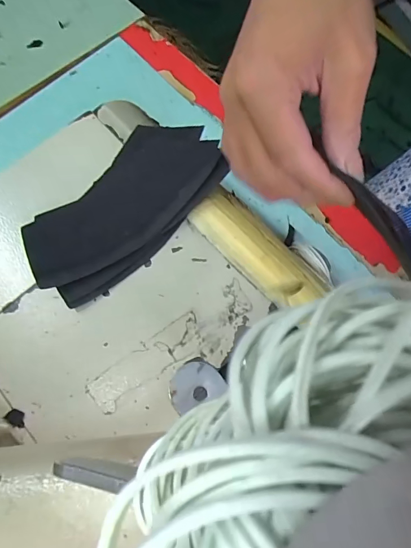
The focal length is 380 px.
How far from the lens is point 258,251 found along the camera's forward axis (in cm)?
26.9

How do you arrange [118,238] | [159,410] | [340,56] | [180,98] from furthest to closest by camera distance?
[180,98] > [118,238] > [159,410] > [340,56]

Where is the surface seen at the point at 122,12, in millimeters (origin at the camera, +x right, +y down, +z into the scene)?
(-119, -375, 542)

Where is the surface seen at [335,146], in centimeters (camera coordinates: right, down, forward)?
(6.8, -6.7, 19.9)

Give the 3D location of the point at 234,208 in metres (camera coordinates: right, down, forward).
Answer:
(0.022, -0.050, 0.286)

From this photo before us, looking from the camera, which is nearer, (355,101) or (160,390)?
(355,101)

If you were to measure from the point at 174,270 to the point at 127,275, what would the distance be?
0.034m

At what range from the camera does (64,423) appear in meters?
0.243

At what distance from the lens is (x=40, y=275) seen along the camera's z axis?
0.253 meters

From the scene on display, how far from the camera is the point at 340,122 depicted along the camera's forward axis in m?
0.192

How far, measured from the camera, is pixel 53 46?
523 millimetres

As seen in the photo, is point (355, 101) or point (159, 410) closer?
point (355, 101)

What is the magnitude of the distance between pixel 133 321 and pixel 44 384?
7.1 centimetres

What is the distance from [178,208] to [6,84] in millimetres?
399

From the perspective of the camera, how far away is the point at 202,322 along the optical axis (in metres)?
0.256

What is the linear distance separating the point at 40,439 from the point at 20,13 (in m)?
0.570

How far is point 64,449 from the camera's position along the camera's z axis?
0.237 metres

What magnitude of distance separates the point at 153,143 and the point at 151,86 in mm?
267

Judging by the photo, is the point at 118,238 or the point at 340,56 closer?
the point at 340,56

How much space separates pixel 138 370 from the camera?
250mm

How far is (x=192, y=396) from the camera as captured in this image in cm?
24.3

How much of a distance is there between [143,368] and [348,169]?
174 mm

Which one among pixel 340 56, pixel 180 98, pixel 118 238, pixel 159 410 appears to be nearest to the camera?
pixel 340 56
